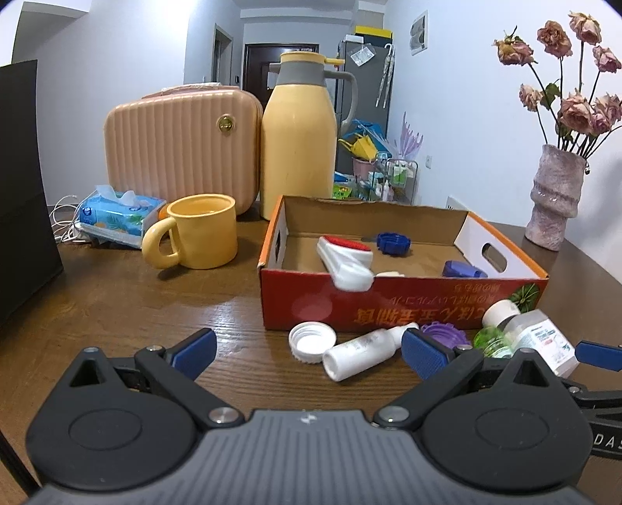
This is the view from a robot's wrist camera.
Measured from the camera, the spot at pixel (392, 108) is 2.53 m away.
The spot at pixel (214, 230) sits 0.35 m from the camera.
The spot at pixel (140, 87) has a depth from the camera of 2.06 m.
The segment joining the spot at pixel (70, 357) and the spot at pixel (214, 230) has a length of 0.23 m.
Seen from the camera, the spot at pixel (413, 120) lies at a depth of 1.99 m.
